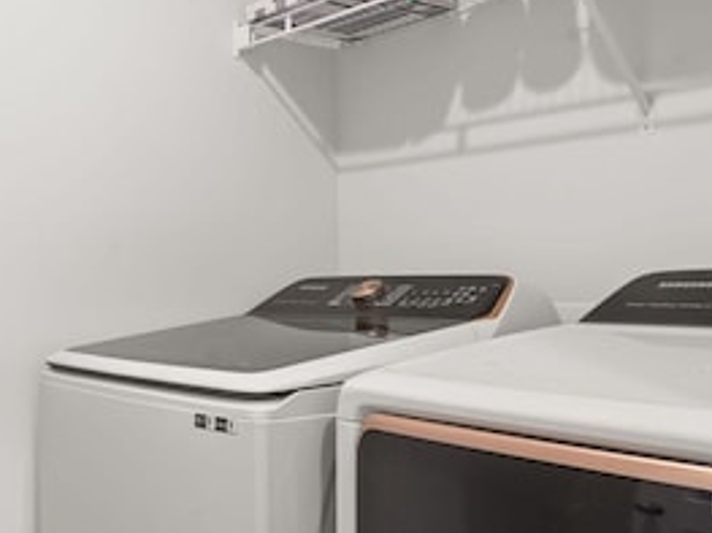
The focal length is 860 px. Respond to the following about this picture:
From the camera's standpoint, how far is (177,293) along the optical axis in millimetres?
2030

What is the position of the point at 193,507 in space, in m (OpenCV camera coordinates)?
(-0.25, 0.38, 1.31)

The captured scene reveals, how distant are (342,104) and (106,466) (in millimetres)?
1317

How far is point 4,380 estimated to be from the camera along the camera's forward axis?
169 cm

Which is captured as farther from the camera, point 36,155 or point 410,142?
point 410,142

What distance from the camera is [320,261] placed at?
7.87ft

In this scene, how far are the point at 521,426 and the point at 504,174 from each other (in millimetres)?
1136

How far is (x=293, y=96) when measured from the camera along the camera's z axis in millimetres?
2329

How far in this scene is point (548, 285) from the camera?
2005mm

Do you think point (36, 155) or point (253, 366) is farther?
point (36, 155)

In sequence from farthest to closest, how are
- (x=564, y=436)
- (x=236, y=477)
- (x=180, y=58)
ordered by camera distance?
(x=180, y=58) → (x=236, y=477) → (x=564, y=436)

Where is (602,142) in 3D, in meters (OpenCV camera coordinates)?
(0.49, -0.26, 1.94)

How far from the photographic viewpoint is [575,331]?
1.54 m

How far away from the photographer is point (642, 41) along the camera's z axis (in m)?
1.88

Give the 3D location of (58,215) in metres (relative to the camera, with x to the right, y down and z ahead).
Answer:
(-0.65, -0.11, 1.80)

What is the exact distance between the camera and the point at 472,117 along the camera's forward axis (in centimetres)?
215

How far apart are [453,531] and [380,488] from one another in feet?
0.41

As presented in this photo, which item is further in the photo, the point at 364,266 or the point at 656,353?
the point at 364,266

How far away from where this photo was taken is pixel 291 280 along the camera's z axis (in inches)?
90.6

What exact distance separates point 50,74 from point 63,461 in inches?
32.7

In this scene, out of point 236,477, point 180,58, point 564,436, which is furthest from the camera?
point 180,58

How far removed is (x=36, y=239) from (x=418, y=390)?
100cm

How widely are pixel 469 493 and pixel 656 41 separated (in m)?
1.14
